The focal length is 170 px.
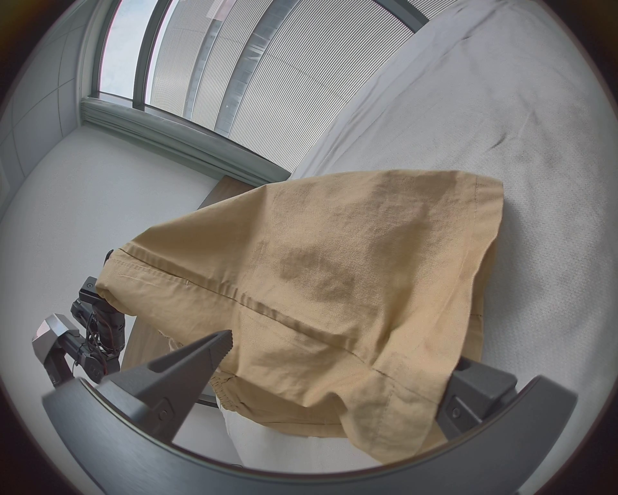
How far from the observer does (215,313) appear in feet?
0.54

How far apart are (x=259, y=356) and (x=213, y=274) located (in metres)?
0.11

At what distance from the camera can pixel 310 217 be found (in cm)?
13.4

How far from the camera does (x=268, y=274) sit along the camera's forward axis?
0.495ft

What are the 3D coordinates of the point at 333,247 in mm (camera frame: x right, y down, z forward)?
(17, 0, 109)

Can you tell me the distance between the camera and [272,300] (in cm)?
13.4

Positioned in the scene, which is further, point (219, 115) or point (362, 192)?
point (219, 115)

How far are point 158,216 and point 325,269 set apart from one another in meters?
1.32

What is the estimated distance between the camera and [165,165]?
105.4cm

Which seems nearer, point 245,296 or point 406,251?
point 406,251

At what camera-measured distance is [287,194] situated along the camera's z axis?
16.4 cm

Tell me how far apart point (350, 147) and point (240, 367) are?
0.48 metres

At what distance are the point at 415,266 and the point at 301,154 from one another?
132.6 cm

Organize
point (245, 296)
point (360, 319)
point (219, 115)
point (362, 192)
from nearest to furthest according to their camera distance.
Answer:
1. point (360, 319)
2. point (362, 192)
3. point (245, 296)
4. point (219, 115)

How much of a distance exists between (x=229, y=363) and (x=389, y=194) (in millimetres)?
208

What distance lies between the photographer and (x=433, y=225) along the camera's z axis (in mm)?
89

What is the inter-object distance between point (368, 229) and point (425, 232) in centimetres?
3.6

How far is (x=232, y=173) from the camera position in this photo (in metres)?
1.21

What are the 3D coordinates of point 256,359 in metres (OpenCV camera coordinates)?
(-0.046, 0.096, 0.124)

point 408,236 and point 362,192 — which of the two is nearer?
point 408,236

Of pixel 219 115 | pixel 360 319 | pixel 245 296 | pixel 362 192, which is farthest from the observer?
pixel 219 115

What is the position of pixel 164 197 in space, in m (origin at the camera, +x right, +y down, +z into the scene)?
(-1.065, -0.371, 0.964)

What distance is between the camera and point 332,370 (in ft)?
0.30
